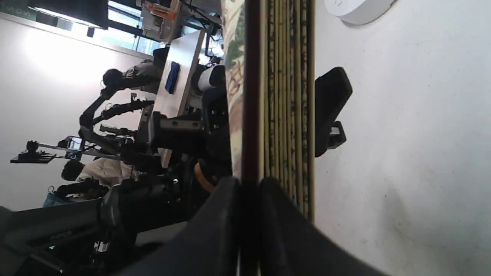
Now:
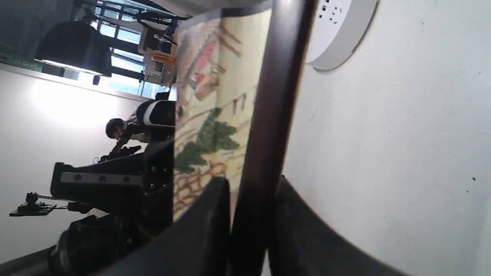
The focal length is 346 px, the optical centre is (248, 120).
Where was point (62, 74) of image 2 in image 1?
[55, 24]
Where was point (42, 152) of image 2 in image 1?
[39, 103]
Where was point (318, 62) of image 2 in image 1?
[350, 16]
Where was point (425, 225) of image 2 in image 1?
[462, 173]
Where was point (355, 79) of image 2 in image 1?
[391, 34]
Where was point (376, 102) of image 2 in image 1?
[415, 57]
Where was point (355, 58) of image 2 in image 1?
[392, 12]
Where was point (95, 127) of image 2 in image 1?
[91, 80]
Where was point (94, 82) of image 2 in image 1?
[89, 35]
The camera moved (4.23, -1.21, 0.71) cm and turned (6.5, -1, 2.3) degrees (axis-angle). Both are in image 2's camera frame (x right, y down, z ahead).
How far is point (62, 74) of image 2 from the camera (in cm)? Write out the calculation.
In image 1: (55, 24)
Lens distortion: small
With the camera's turn undone = (55, 24) rotated by (-6.5, 1, -2.3) degrees = (64, 73)
Parallax in x = 64 − 62 = 2 px, too small to triangulate
Estimated depth ≈ 483.2 cm
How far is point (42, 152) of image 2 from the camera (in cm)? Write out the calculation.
In image 1: (39, 103)
Lens distortion: small
With the camera's turn undone = (39, 103) rotated by (-6.5, 1, -2.3) degrees = (47, 150)
Parallax in x = 47 − 42 = 5 px, too small to triangulate
Estimated depth ≈ 379.7 cm
